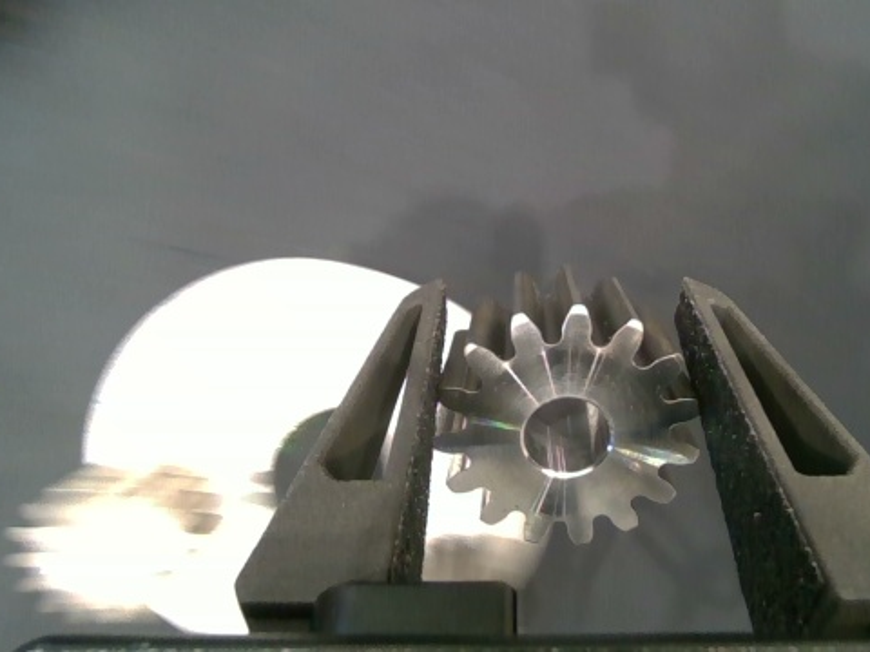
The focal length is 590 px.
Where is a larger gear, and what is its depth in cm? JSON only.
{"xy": [568, 442], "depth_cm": 10.9}
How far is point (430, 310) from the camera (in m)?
0.109
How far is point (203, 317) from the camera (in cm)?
19.0
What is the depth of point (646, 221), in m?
0.198
